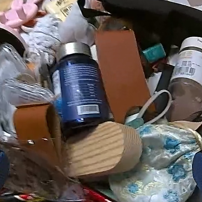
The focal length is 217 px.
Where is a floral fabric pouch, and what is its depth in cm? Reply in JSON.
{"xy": [156, 171], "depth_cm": 19.1}
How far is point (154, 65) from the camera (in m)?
0.302
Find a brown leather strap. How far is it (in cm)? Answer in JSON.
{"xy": [121, 72], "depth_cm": 22.6}
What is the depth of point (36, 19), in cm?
35.1
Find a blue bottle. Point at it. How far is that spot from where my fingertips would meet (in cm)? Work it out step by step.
Where the fingertips would meet: at (103, 148), depth ≈ 12.9 cm
Blue bottle: at (79, 86), depth ≈ 20.4 cm
Ahead = object depth - fingertip depth = 20.4 - 12.9 = 7.5 cm
Right of the fingertips ≈ -2.2 cm
Down from the fingertips ≈ -3.9 cm
Distance = sqrt(ahead^2 + right^2 + down^2) = sqrt(7.5^2 + (-2.2)^2 + (-3.9)^2) = 8.7 cm
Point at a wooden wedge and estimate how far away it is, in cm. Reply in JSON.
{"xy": [107, 149], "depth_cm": 17.6}
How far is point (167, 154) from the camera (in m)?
0.183
